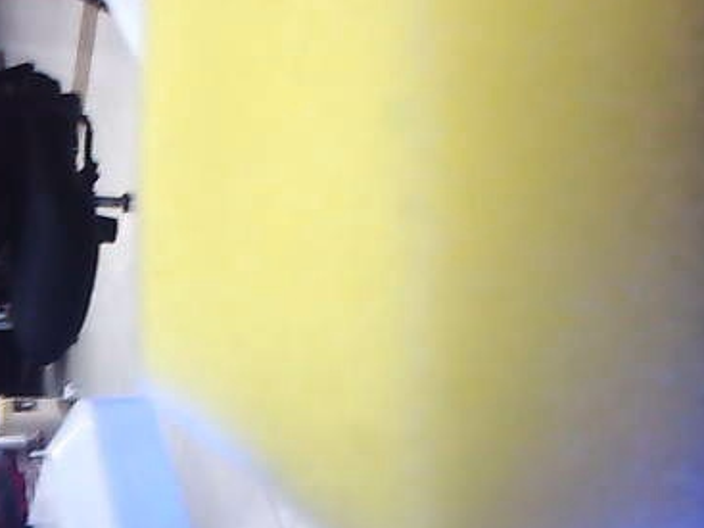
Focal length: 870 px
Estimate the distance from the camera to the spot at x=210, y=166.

Its depth is about 8.0 cm.

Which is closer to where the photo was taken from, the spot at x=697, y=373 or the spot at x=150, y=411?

The closer one is the spot at x=697, y=373.

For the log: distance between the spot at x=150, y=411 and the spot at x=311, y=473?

22.9 cm or so.

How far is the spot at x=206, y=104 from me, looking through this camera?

I'd say 8.1 cm.

